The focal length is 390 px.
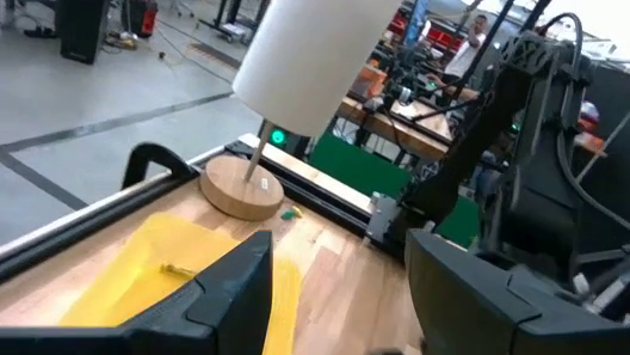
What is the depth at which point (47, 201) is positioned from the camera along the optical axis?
5.451 ft

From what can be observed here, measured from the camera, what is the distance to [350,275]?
0.605m

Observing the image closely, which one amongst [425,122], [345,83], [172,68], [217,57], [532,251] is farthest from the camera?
[217,57]

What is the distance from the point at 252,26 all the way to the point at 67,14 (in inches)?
126.61

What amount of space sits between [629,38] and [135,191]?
5.213 meters

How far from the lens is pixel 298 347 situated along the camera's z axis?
443mm

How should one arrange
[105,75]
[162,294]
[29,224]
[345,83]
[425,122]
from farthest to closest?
[105,75] → [425,122] → [29,224] → [345,83] → [162,294]

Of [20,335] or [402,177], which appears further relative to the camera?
[402,177]

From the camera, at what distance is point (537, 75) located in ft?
1.424

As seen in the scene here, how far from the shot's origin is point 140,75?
338.7 cm

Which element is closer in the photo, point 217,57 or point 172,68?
point 172,68

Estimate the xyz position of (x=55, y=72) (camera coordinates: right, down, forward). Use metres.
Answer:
(-1.907, -0.771, 2.787)

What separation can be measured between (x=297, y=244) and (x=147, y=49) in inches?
164.78

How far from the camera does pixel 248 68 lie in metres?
0.539

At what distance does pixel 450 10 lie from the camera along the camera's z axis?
4.716 metres

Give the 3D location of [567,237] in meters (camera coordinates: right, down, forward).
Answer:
(0.218, 0.052, 0.335)

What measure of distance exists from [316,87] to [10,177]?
1804 millimetres

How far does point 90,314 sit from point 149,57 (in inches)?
160.03

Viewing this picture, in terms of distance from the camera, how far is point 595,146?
11.578 ft

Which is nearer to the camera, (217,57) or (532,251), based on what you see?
(532,251)

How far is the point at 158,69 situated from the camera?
12.105 ft

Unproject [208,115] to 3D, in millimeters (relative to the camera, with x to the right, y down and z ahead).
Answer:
(-899, -521, 3240)

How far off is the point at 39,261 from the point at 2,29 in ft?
12.044
